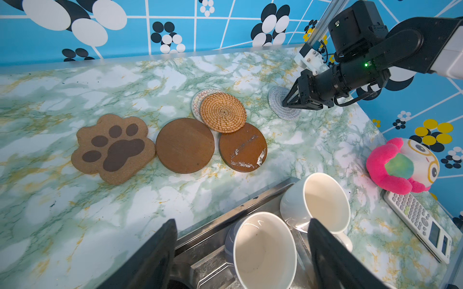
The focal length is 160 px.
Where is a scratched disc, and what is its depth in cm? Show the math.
Pixel: (242, 147)
Opposite edges: (235, 131), (253, 170)
Size in pixels = √((253 − 235)² + (170 − 131)²) = 43 px
Actual size ≈ 9.1 cm
Distance = focal length × actual size ÷ size in pixels = 160 × 9.1 ÷ 43 = 33.9 cm
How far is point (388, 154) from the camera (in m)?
0.380
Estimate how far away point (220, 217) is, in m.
0.278
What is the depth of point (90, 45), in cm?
35.7
